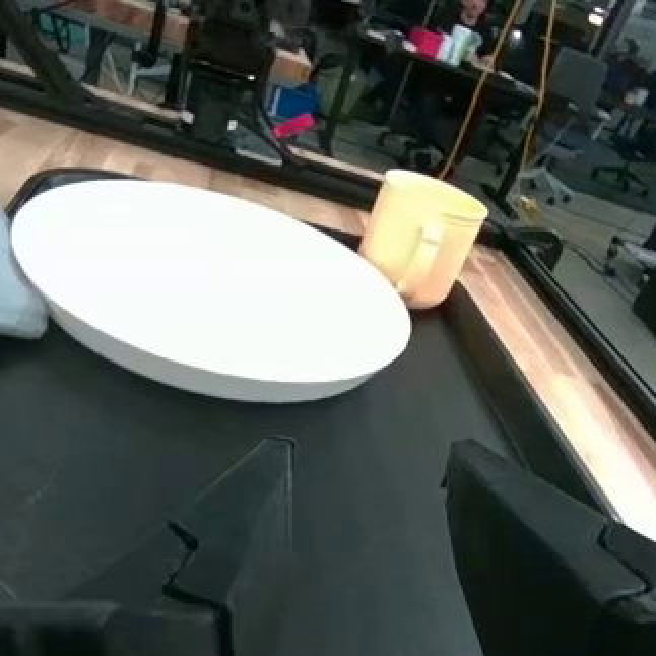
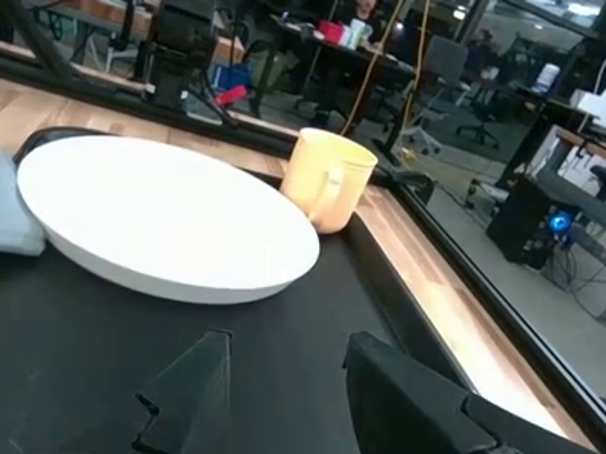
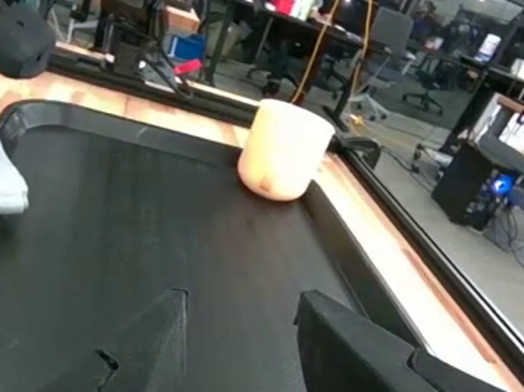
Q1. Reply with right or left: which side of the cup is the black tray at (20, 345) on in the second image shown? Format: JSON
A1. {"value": "left"}

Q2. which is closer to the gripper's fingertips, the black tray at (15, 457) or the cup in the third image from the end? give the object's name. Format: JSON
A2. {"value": "black tray"}

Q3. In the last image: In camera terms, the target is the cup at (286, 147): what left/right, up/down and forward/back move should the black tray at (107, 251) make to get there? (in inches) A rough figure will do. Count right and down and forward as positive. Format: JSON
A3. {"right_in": 6, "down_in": -4, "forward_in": 6}

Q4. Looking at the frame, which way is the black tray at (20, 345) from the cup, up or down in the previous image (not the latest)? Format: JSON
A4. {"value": "down"}

